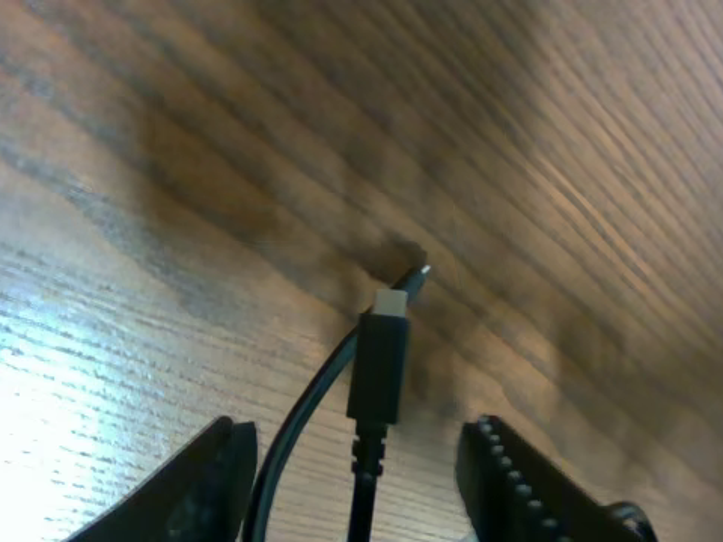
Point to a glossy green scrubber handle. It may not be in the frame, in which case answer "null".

null

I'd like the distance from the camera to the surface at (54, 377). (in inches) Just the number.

4.7

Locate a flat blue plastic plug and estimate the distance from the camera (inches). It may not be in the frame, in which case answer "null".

null

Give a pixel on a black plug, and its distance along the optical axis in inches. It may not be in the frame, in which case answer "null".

(380, 359), 4.0 in

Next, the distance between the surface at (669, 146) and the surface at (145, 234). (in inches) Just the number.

7.3

